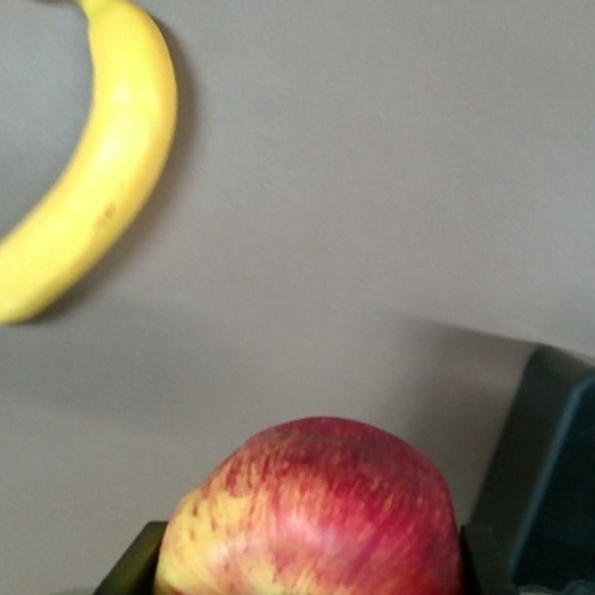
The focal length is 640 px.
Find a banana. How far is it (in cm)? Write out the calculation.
Location: (79, 193)
Edge pixels: (40, 314), (132, 3)
Span in pixels = sqrt((132 - 40)**2 + (314 - 3)**2) = 324 px
True span ~ 16.6 cm
Distance = focal length * true span / span in pixels = 640 * 16.6 / 324 = 32.8 cm
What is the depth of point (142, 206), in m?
0.350
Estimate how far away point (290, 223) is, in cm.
34.8
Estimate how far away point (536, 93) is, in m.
0.332
